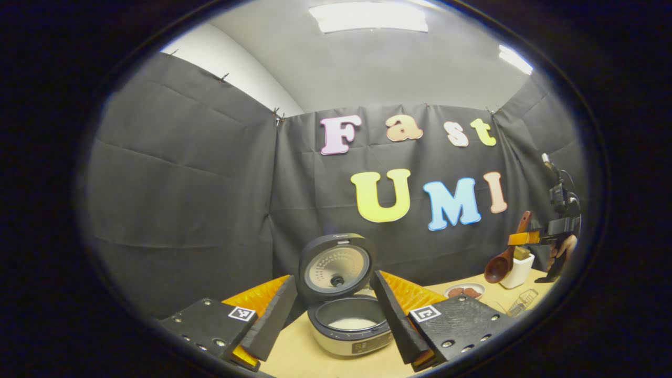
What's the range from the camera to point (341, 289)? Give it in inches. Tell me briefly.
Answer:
Seen from the camera, point (341, 289) lies at a depth of 18.8 in.
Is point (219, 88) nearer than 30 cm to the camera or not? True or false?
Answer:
False
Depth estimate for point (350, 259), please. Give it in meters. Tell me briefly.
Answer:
The camera sees point (350, 259) at a depth of 0.492 m.
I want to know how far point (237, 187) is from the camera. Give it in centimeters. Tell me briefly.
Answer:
Point (237, 187) has a depth from the camera of 86.3 cm.
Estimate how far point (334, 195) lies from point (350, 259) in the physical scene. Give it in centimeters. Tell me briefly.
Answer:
Measured in 3D, the distance from point (350, 259) to point (334, 195) is 60.5 cm.
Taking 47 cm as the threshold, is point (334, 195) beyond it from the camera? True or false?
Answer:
True
